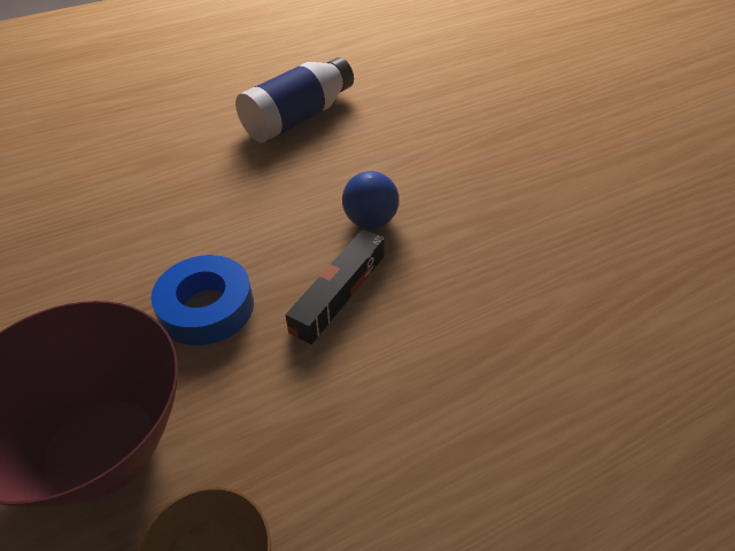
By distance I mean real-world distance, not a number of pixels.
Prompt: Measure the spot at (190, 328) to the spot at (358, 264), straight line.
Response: About 11.7 cm

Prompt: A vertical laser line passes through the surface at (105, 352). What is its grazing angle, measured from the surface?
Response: About 25°

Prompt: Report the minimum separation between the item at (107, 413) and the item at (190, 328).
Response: About 3.5 cm

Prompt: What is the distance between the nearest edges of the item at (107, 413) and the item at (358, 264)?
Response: About 8.0 cm

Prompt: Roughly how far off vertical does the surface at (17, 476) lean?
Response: About 27°

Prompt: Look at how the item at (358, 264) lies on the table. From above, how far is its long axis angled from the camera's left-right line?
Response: About 59°

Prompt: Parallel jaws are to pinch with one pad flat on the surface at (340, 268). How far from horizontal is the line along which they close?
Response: About 90°

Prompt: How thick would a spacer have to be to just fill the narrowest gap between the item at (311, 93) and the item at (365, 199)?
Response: About 10.8 cm

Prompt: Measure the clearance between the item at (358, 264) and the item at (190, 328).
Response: About 3.0 cm

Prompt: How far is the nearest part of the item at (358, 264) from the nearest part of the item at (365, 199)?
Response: About 0.9 cm

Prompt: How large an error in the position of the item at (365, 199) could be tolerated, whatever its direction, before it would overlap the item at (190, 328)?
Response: About 8.8 cm

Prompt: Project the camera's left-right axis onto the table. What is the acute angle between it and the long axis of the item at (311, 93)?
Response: About 46°

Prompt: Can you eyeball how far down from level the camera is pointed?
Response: About 47°

